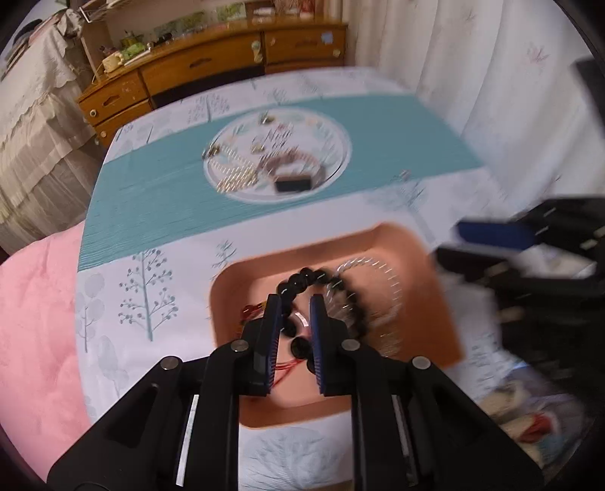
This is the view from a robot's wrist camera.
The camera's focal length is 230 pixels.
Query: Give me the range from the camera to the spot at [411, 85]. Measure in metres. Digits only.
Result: 0.546
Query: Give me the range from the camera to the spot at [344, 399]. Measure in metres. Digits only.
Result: 0.154
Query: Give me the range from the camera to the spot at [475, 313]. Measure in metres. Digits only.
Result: 0.189
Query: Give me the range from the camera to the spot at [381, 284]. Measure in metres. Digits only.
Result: 0.210
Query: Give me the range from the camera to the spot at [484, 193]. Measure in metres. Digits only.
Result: 0.266
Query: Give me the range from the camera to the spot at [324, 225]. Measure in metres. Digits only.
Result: 0.246
